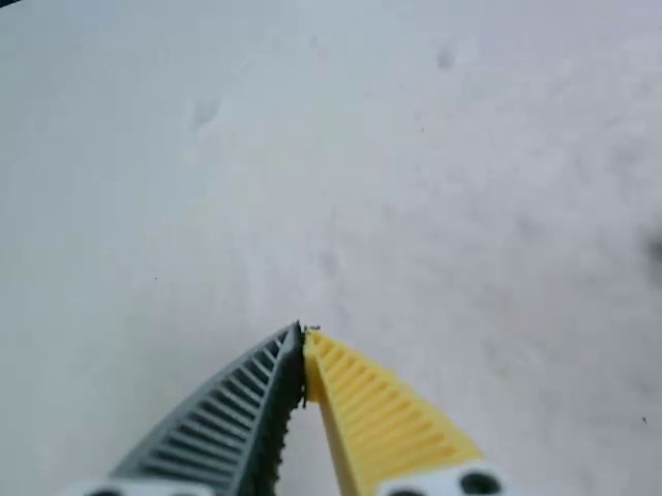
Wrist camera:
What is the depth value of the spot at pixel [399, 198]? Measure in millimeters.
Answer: Depth: 215 millimeters.
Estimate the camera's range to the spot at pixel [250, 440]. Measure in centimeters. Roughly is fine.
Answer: It's 9 centimeters away.
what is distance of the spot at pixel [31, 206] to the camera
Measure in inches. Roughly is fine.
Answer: Estimated at 11 inches.
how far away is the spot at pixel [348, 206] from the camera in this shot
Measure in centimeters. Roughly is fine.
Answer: Around 22 centimeters.
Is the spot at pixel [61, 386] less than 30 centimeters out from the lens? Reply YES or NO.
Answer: YES
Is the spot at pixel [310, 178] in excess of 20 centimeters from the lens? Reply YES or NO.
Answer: YES
